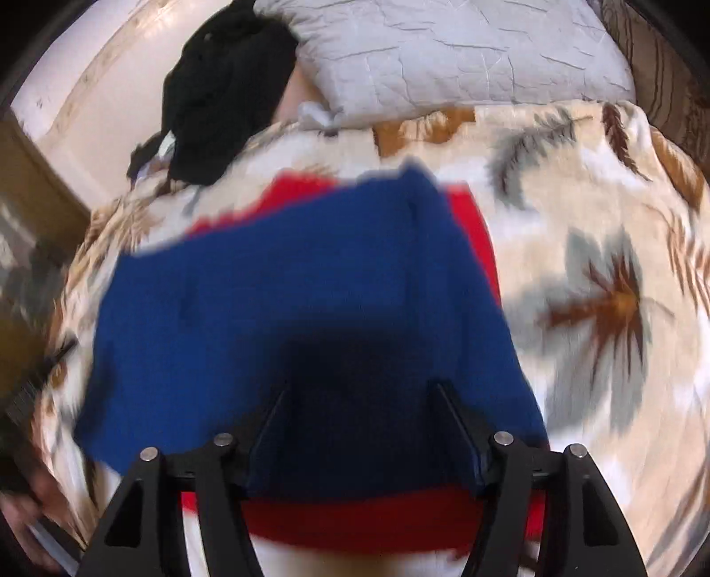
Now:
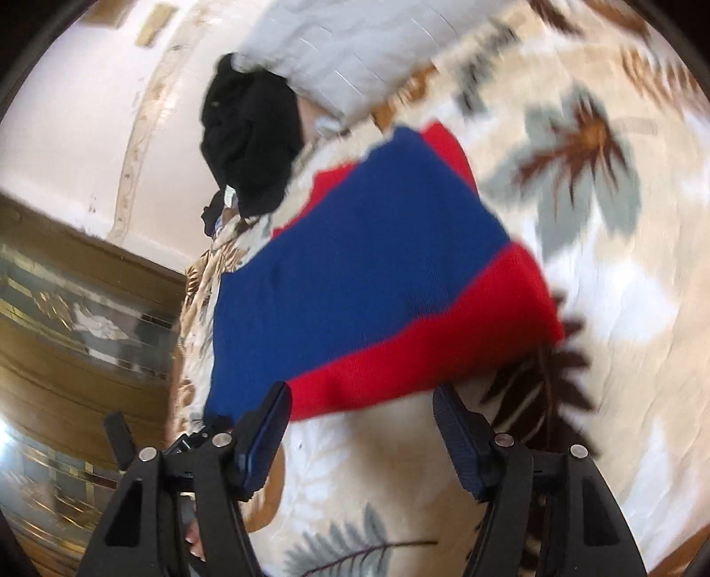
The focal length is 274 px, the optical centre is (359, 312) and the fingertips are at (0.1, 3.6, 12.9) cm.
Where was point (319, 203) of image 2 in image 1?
[274, 212]
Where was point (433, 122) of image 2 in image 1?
[462, 186]
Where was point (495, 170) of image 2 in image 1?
[521, 296]
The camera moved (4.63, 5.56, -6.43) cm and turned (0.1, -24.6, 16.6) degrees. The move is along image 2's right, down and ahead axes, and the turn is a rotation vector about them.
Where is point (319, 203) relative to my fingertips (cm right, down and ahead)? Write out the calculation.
Match in image 1: (274, 212)
Lens distortion: small
Without the rotation = (274, 212) rotated by (-0.1, 24.6, -16.6) degrees = (369, 228)
Parallax in x = 369 - 319 = 50 px
Pixels from centre = 369 - 359 = 10 px
Depth = (focal length * move right - pixels from centre * move ahead) / parallax = (274 * 4.63 - 10 * (-6.43)) / 50 = (1268.62 - (-64.3)) / 50 = 1332.92 / 50 = 26.7 cm
Right of the camera ~ -4.2 cm
Down from the camera ~ -11.3 cm
From the fingertips = (right, down, depth) - fingertips = (-4.2, -11.3, 26.7) - (0.1, 3.6, 12.9) = (-4.3, -14.9, 13.8) cm
Between the fingers? no
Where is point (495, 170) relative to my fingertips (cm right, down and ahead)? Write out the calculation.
Match in image 1: (521, 296)
Lens distortion: significant, but it mostly cancels in the depth
Without the rotation = (521, 296) rotated by (-0.1, 24.6, -16.6) degrees = (730, 198)
Parallax in x = 730 - 495 = 235 px
Pixels from centre = 730 - 359 = 371 px
Depth = (focal length * move right - pixels from centre * move ahead) / parallax = (274 * 4.63 - 371 * (-6.43)) / 235 = (1268.62 - (-2385.53)) / 235 = 3654.15 / 235 = 15.5 cm
Right of the camera ~ 9.4 cm
Down from the camera ~ -9.9 cm
From the fingertips = (right, down, depth) - fingertips = (9.4, -9.9, 15.5) - (0.1, 3.6, 12.9) = (9.3, -13.5, 2.6) cm
Between the fingers? no
